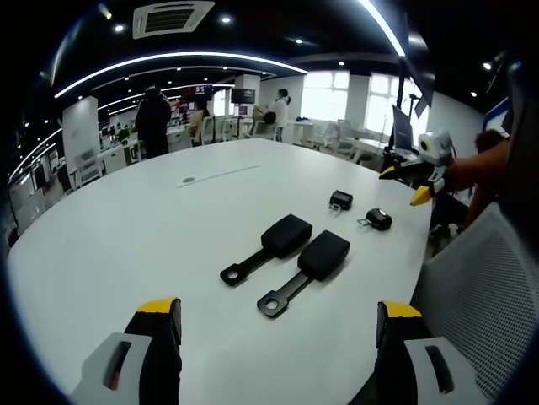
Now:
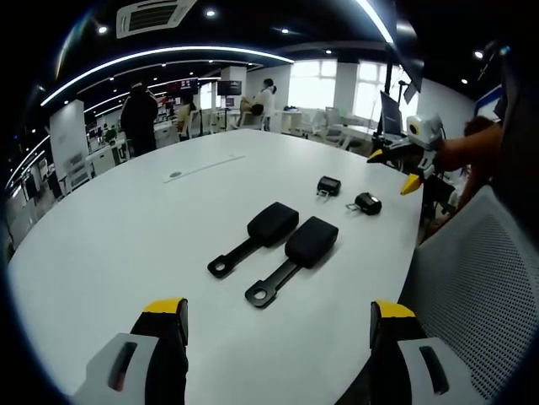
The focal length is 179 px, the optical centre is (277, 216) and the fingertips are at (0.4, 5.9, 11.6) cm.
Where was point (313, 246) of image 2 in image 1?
[325, 259]
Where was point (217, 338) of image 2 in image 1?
[226, 345]
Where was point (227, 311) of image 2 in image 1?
[238, 319]
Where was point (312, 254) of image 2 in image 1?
[323, 267]
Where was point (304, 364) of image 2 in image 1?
[311, 373]
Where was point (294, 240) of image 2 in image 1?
[307, 252]
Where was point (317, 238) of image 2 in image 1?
[330, 252]
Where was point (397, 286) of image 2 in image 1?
[404, 297]
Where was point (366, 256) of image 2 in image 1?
[376, 271]
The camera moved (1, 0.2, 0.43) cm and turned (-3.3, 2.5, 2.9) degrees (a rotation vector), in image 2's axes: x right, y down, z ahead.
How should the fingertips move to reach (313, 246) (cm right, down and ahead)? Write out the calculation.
Same point in image 1: (325, 259)
Lens distortion: small
Corrected for the turn = (325, 259) rotated by (3.3, -2.5, -2.9) degrees = (318, 246)
Parallax in x = 318 - 313 = 5 px, too small to triangulate
Depth by eye ≈ 22.8 cm
Right of the camera = (x - centre x) * depth / focal length = (313 - 277) * 22.8 / 179 = 4.6 cm
Down from the camera = (y - centre y) * depth / focal length = (246 - 216) * 22.8 / 179 = 3.8 cm
Offset = (right, down, depth) - fingertips = (4.6, 3.8, 22.8) - (0.4, 5.9, 11.6) = (4.2, -2.1, 11.2) cm
If I closed now, would that point be between the fingertips? no
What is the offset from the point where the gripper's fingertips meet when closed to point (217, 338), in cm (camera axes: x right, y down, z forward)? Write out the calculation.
Same point in image 1: (226, 345)
Lens distortion: too large to triangulate
Depth by eye ≈ 14.7 cm
Right of the camera ≈ -6.3 cm
Down from the camera ≈ 12.7 cm
Offset = (right, down, depth) - fingertips = (-6.3, 12.7, 14.7) - (0.4, 5.9, 11.6) = (-6.7, 6.8, 3.1) cm
If I closed now, would that point be between the fingertips? no
